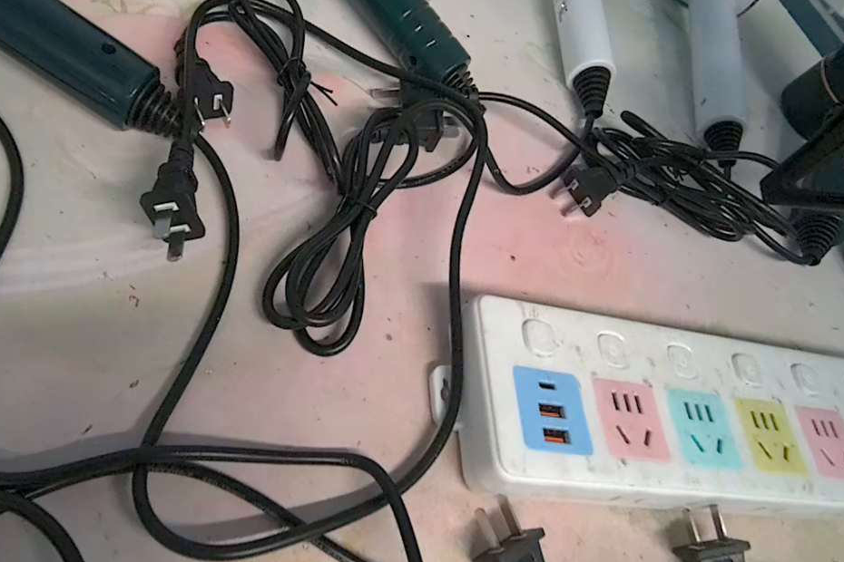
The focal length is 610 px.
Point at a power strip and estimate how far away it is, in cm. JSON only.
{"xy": [723, 494], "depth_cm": 26.5}
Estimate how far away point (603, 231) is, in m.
0.364
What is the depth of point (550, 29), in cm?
45.0
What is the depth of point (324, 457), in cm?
24.0
